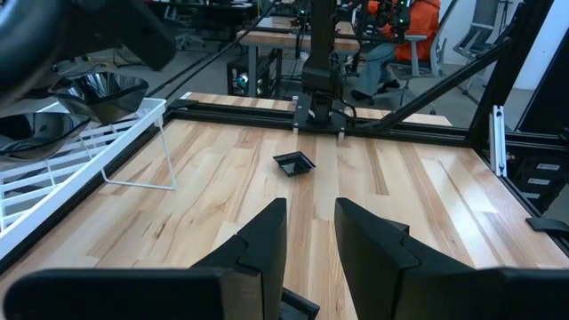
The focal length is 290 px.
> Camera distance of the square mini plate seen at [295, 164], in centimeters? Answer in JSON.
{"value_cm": 55}
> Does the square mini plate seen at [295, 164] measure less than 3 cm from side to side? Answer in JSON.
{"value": false}
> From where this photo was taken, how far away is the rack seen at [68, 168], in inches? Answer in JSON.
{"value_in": 11}
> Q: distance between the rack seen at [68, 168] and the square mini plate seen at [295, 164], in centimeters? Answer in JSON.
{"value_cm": 36}
